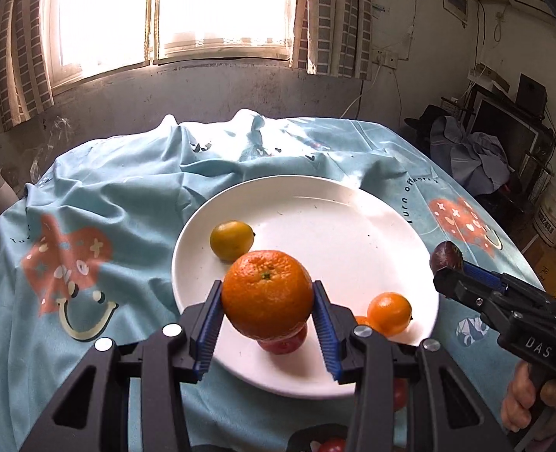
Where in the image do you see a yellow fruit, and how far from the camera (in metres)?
[231,240], 0.211 metres

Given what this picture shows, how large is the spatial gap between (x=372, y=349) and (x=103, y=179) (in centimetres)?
42.3

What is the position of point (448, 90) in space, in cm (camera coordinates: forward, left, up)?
(96.3, -102.2, 79.1)

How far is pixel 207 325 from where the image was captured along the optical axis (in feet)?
0.27

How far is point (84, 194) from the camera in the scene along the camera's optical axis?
0.742ft

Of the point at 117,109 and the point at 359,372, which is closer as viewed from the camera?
the point at 359,372

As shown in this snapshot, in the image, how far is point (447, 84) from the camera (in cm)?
93.8

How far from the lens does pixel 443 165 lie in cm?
82.1

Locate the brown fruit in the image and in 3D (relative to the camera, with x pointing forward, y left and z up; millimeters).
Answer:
(445, 255), at (137, -119, -21)

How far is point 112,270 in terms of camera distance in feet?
0.60

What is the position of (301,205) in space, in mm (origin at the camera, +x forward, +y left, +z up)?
(296, -29, 26)

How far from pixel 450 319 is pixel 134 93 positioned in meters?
1.10

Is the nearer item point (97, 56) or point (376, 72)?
point (97, 56)

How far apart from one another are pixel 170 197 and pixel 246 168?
0.10 metres

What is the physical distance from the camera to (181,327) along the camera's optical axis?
7.5cm

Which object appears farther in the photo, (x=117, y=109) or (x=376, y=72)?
(x=376, y=72)

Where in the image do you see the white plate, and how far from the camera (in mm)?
(344, 226), 281 mm

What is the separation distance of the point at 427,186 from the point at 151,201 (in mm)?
427

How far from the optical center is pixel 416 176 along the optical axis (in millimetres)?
376

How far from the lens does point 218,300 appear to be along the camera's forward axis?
0.331 feet
